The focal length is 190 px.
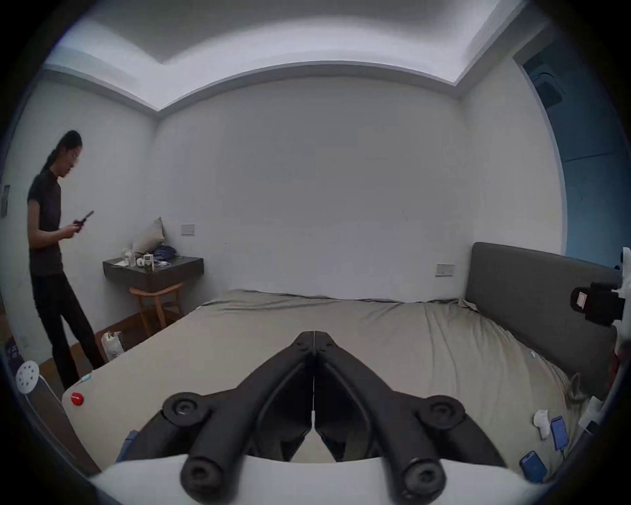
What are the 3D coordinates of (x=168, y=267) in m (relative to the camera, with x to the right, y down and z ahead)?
(-1.041, 0.101, 1.055)

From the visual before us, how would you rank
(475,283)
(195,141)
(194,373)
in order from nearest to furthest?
(194,373), (475,283), (195,141)

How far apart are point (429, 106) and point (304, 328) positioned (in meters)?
1.944

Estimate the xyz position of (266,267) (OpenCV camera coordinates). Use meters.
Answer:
(-0.379, 0.107, 1.398)

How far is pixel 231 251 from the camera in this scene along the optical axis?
55.68 inches

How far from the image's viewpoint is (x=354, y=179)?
4.069 feet

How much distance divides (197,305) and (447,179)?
246.5 cm

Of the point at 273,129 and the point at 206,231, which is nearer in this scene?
the point at 273,129

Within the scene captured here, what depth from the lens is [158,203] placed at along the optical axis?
145.1 centimetres

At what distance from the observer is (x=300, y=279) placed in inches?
54.37

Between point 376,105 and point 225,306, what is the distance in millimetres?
1871

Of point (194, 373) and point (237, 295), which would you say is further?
point (237, 295)

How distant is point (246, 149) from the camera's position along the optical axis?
1.289 meters

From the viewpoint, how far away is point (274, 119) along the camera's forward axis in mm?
1231

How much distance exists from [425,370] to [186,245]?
6.367 ft

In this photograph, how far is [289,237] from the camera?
134.7 cm

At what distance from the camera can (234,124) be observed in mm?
1265

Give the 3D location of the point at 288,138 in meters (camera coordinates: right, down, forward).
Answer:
(-0.209, -0.879, 1.245)

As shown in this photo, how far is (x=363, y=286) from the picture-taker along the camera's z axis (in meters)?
1.335

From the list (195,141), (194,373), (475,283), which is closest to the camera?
(194,373)

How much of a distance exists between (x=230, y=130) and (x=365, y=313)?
1790mm

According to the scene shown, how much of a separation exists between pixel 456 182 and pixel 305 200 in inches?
47.66

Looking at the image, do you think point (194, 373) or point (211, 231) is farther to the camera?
point (211, 231)
